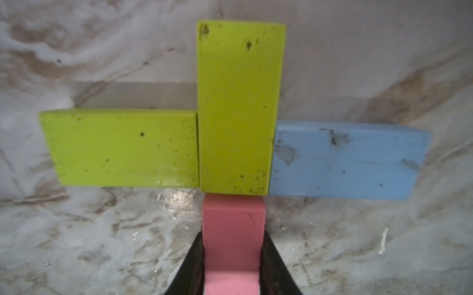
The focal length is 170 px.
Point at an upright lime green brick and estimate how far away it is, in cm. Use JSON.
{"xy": [238, 102], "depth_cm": 6.0}
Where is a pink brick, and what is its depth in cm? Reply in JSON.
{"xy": [234, 230], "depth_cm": 7.3}
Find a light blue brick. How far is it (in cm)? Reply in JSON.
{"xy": [345, 161], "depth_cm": 6.6}
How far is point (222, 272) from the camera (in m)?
0.08
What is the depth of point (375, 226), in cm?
9.3
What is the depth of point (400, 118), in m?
0.07
